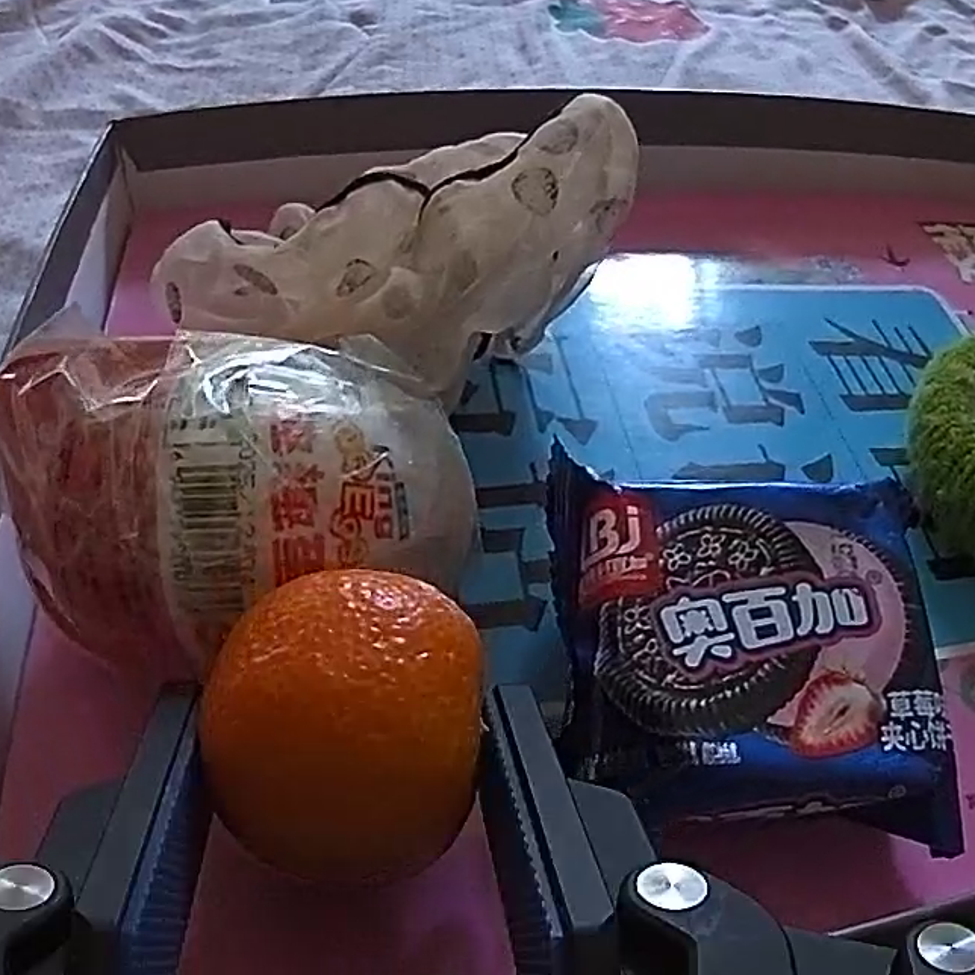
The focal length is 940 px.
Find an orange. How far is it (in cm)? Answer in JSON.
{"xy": [341, 697], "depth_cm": 10.1}
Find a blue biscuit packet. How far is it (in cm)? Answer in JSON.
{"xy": [745, 629], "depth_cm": 12.8}
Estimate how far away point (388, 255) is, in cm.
16.4
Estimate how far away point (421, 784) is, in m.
0.101
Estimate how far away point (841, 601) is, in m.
0.128
